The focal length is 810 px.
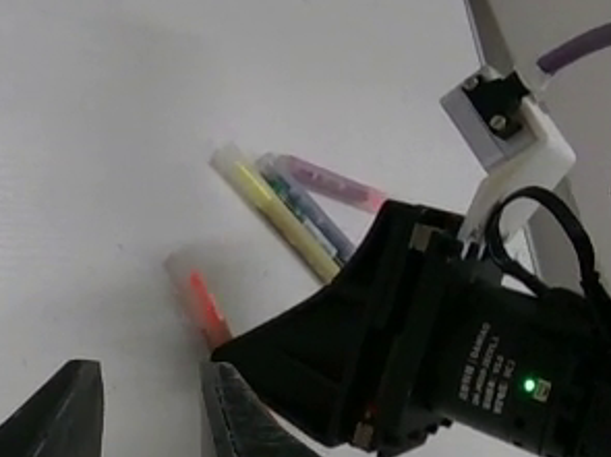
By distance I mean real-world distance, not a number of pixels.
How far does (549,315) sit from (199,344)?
0.525 ft

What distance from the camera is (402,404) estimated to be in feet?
0.972

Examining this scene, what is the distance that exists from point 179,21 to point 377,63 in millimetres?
205

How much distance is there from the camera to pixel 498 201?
308 millimetres

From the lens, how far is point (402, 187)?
1.895 ft

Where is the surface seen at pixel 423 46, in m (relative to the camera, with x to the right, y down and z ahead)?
(0.089, -0.141, 0.667)

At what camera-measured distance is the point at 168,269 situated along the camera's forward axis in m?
0.371

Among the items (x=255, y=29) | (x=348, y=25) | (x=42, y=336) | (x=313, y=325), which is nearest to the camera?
(x=42, y=336)

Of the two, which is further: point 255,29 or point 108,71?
point 255,29

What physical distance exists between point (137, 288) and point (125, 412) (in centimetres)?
5.6

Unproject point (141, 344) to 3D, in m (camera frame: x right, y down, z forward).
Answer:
(-0.071, 0.051, 0.346)

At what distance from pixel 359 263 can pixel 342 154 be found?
8.43 inches

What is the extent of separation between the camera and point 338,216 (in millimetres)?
500

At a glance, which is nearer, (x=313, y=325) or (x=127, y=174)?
(x=313, y=325)

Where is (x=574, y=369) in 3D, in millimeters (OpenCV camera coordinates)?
(86, 46, 276)

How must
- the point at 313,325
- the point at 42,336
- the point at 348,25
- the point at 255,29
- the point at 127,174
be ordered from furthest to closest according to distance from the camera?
the point at 348,25, the point at 255,29, the point at 127,174, the point at 313,325, the point at 42,336

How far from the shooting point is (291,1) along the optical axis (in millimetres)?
524

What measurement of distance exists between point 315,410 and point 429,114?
1.207 ft

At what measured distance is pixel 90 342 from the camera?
0.323 m

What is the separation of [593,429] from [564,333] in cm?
3.2

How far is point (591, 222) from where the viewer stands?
788mm

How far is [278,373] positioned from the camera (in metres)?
0.334

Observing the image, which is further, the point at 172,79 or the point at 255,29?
the point at 255,29
